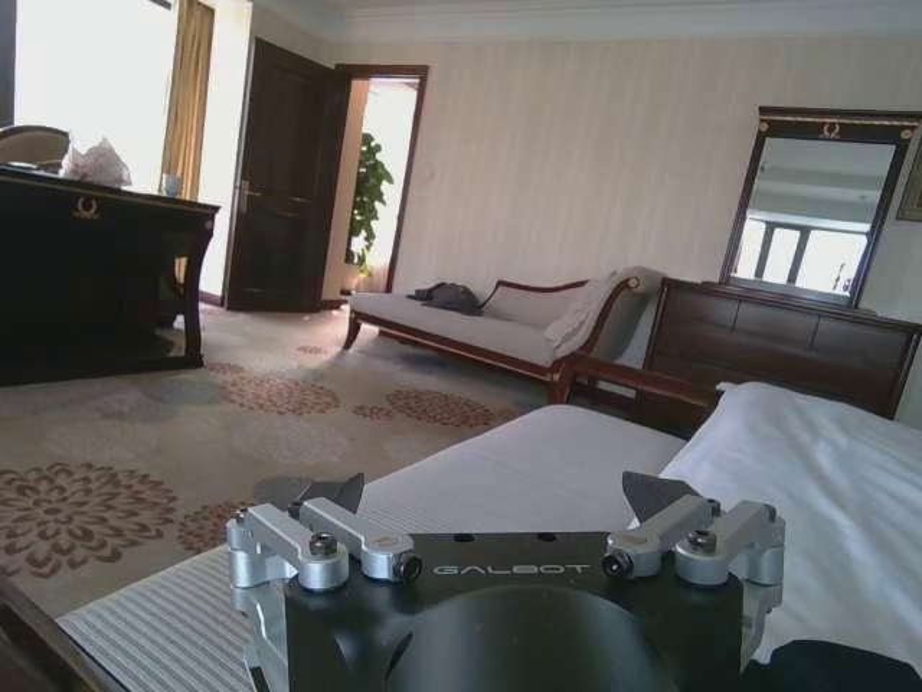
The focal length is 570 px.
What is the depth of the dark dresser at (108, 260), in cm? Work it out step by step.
Physical size ≈ 79.6 cm
Edges: (108, 188), (108, 374)
Size in the image = 374 − 188 = 186 px
Distance from the camera = focal length × physical size / size in the image = 570 × 79.6 / 186 = 243.9 cm
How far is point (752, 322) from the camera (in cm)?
288.1
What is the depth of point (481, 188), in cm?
410.4
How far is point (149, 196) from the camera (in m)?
2.44
